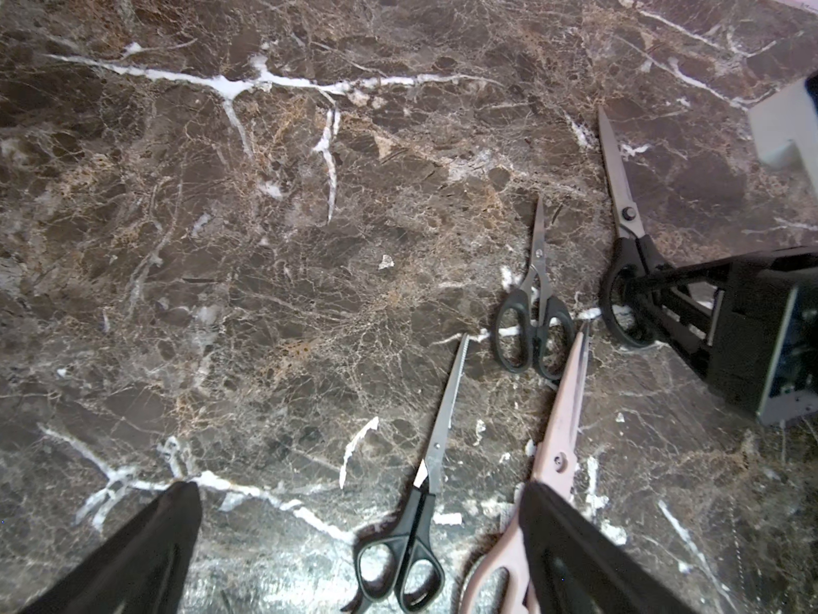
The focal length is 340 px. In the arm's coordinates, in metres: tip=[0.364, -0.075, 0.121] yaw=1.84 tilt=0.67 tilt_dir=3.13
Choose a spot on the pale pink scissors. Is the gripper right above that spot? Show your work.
Pale pink scissors: pixel (555, 463)
Where the gripper would land: (319, 432)
Error right in the image ≈ 0.147 m
Error up in the image ≈ -0.022 m
Image right, in the arm's axes = (cos(yaw), sin(yaw)) = (cos(1.84), sin(1.84)) = (-0.266, 0.964)
Image up, in the arm's axes = (-sin(yaw), cos(yaw)) = (-0.964, -0.266)
Move = error right * image right + error up * image up = 0.147 * (-0.266, 0.964) + (-0.022) * (-0.964, -0.266) = (-0.018, 0.148) m
Target = tip + move = (0.364, -0.075) + (-0.018, 0.148) = (0.346, 0.073) m
Distance to move = sqrt((-0.018)^2 + 0.148^2) = 0.149 m
Lined up (within 0.02 m)? 0.149 >= 0.02, so no
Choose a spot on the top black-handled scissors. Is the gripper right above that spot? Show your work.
Top black-handled scissors: pixel (551, 310)
Where the gripper would land: (319, 432)
Error right in the image ≈ 0.153 m
Error up in the image ≈ 0.069 m
Image right, in the arm's axes = (cos(yaw), sin(yaw)) = (cos(1.84), sin(1.84)) = (-0.266, 0.964)
Image up, in the arm's axes = (-sin(yaw), cos(yaw)) = (-0.964, -0.266)
Move = error right * image right + error up * image up = 0.153 * (-0.266, 0.964) + 0.069 * (-0.964, -0.266) = (-0.107, 0.129) m
Target = tip + move = (0.364, -0.075) + (-0.107, 0.129) = (0.257, 0.054) m
Distance to move = sqrt((-0.107)^2 + 0.129^2) = 0.168 m
Lined up (within 0.02 m)? 0.168 >= 0.02, so no
